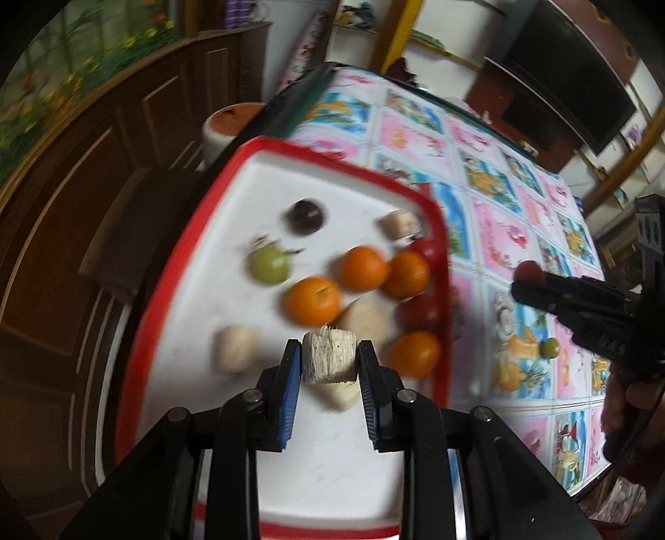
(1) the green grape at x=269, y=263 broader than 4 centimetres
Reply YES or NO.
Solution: NO
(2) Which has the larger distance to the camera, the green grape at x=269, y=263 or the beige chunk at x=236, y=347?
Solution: The green grape
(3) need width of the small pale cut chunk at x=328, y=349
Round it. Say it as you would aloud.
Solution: Two centimetres
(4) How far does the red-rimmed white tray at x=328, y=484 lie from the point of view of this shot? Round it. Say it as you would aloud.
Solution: Thirteen centimetres
